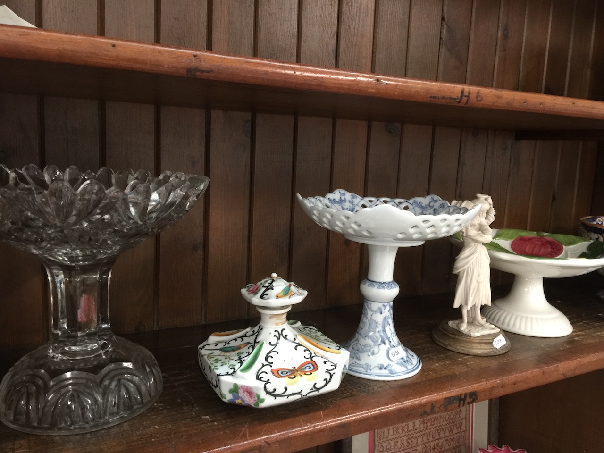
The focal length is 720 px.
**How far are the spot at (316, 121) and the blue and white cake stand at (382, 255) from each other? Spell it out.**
twenty-three centimetres

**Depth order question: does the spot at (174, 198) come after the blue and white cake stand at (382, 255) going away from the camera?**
no

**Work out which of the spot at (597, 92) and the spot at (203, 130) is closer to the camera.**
the spot at (203, 130)

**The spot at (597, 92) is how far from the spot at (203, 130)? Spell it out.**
sixty-nine centimetres

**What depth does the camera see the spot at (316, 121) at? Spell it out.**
ninety-five centimetres

